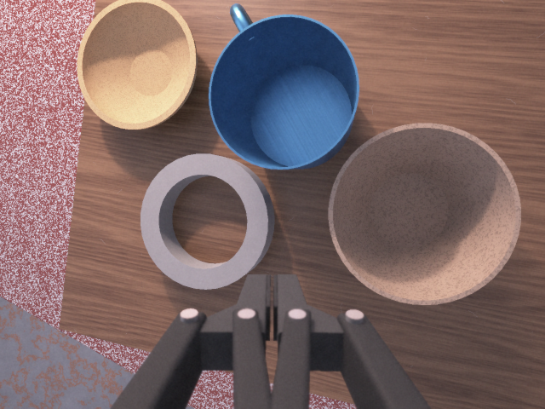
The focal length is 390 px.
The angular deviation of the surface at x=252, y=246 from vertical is 90 deg.
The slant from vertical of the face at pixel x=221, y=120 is 3 deg.
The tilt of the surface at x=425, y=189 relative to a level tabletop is 0 deg.
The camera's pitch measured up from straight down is 13 deg.
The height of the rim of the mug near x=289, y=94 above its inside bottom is 8 centimeters.
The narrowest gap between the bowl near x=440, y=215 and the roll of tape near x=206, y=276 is 6 centimeters.
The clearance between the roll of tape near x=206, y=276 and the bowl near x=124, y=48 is 3 centimeters.
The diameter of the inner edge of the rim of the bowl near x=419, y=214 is 11 centimeters.
